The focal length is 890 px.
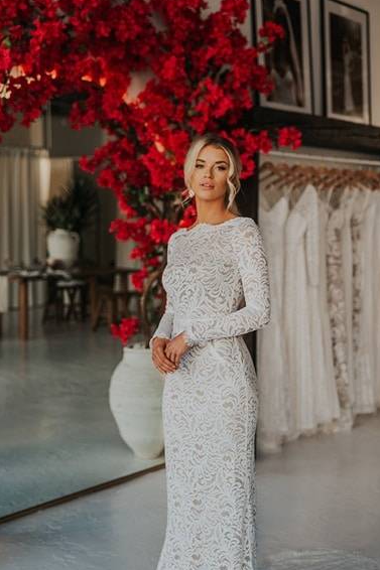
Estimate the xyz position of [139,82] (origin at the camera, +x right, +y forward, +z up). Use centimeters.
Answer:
(-28, 496, 113)

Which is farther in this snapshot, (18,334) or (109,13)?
(18,334)

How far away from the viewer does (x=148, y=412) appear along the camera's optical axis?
506 cm

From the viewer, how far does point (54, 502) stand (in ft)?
14.9

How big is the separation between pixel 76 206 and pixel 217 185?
3.18 meters

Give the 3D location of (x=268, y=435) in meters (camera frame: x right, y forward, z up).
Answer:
(0.49, 5.47, -0.93)

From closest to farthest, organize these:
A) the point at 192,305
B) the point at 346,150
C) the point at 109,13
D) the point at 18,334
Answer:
the point at 192,305, the point at 109,13, the point at 18,334, the point at 346,150

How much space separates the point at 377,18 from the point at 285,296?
2620 mm

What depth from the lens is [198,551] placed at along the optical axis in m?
2.91

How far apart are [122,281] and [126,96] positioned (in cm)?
147

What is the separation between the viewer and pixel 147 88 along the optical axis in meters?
4.81

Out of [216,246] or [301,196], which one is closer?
[216,246]

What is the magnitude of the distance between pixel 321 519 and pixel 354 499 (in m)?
0.38

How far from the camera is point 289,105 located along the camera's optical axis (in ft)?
19.4

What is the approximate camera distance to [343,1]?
6.45 meters

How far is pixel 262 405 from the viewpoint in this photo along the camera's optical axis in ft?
18.0

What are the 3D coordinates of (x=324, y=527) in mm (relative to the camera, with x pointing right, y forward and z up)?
(625, 4104, -1130)

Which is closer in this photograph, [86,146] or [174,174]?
[174,174]

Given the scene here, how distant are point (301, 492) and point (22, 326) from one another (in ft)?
6.80

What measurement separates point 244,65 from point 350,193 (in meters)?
1.69

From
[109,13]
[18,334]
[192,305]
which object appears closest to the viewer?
[192,305]

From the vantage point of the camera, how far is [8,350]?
5.47 metres

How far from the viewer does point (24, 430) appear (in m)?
5.09
